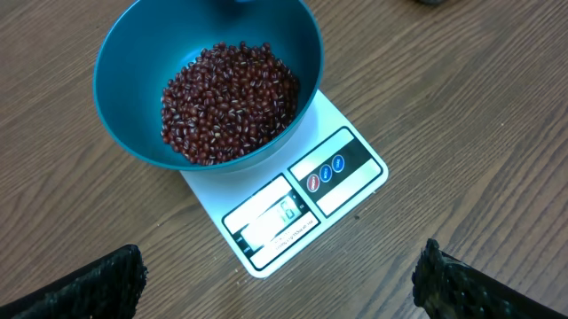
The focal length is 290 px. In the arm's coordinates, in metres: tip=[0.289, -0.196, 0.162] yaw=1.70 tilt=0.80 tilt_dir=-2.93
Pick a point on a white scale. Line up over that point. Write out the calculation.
White scale: at (272, 203)
Where the gripper would land: (300, 262)
Gap right in the image ≈ -0.023 m
Gap up in the image ≈ 0.049 m
Image right, in the arm's axes = (cos(yaw), sin(yaw)) = (cos(1.70), sin(1.70)) = (-0.129, 0.992)
Image up, in the arm's axes = (-sin(yaw), cos(yaw)) = (-0.992, -0.129)
Move = gap right × image right + gap up × image up = -0.023 × (-0.129, 0.992) + 0.049 × (-0.992, -0.129) = (-0.046, -0.029) m
Target = tip + move = (0.289, -0.196) + (-0.046, -0.029) = (0.243, -0.225) m
Distance to move = √((-0.046)² + (-0.029)²) = 0.054 m
Lined up to begin with (within 0.02 m)? 0.054 ≥ 0.02, so no
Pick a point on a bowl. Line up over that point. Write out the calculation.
Bowl: at (161, 34)
Where the gripper would land: (300, 262)
Gap right in the image ≈ -0.117 m
Gap up in the image ≈ 0.187 m
Image right, in the arm's axes = (cos(yaw), sin(yaw)) = (cos(1.70), sin(1.70)) = (-0.129, 0.992)
Image up, in the arm's axes = (-sin(yaw), cos(yaw)) = (-0.992, -0.129)
Move = gap right × image right + gap up × image up = -0.117 × (-0.129, 0.992) + 0.187 × (-0.992, -0.129) = (-0.170, -0.140) m
Target = tip + move = (0.289, -0.196) + (-0.170, -0.140) = (0.119, -0.336) m
Distance to move = √((-0.170)² + (-0.140)²) = 0.220 m
Lined up to begin with (within 0.02 m)? 0.220 ≥ 0.02, so no
